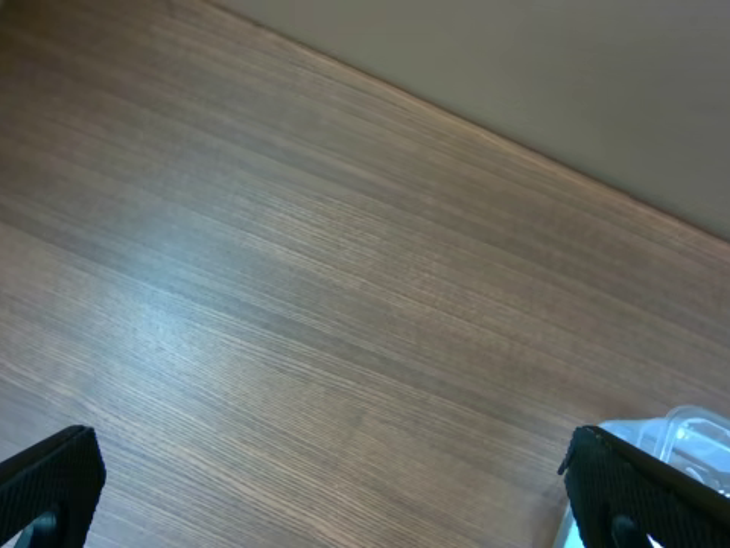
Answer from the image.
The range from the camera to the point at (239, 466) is 14.8 inches.
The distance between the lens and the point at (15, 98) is 17.0 inches.
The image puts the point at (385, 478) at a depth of 15.2 inches.
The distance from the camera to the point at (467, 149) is 18.4 inches.
